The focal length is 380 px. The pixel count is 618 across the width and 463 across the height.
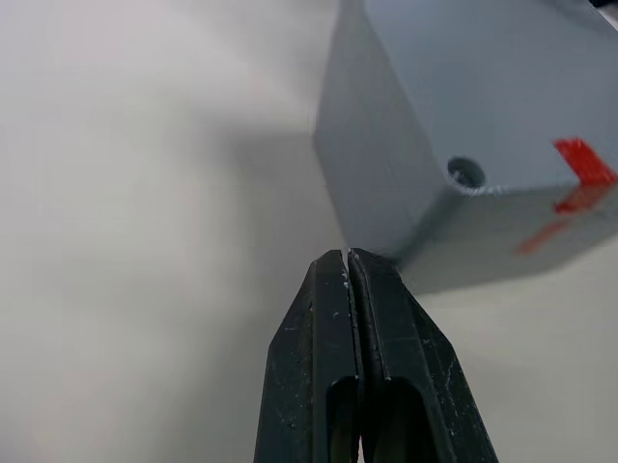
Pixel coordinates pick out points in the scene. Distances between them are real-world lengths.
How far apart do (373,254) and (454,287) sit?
0.043 m

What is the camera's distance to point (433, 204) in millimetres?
76

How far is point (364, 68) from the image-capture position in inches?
3.64

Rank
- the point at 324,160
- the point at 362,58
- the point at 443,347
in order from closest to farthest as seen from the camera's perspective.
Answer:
the point at 443,347 < the point at 362,58 < the point at 324,160

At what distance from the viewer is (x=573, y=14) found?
0.103 metres

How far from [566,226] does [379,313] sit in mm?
63

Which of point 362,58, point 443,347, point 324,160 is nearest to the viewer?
point 443,347

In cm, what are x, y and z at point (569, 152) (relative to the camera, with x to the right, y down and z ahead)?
(5.5, -1.7, 8.0)

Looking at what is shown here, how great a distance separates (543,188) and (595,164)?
1.5cm

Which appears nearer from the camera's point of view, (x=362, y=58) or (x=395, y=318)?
(x=395, y=318)

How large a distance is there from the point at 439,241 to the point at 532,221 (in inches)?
1.01

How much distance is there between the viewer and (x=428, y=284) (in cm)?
10.5

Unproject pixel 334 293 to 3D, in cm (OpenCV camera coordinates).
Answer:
(0.5, 1.2, 7.2)

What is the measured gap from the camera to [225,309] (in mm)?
110

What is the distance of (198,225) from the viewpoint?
12.1 centimetres

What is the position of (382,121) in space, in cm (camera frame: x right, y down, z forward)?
(1.7, -2.5, 8.7)

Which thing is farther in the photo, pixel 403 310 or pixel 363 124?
pixel 363 124

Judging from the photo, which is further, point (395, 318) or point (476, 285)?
point (476, 285)

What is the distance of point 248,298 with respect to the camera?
4.40 inches

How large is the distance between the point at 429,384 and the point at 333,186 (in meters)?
0.077

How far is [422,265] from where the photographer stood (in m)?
0.091

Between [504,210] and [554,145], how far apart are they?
18 mm

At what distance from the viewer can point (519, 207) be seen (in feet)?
0.262
